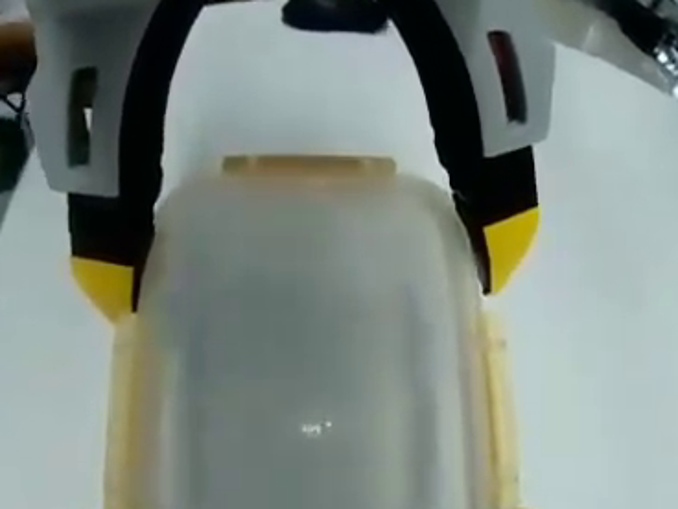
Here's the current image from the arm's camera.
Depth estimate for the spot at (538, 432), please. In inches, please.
Around 6.5 in.
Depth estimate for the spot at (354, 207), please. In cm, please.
I'd estimate 17.1 cm.
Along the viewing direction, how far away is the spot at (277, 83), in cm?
I'd estimate 27.5 cm.
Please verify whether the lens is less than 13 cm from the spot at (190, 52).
No
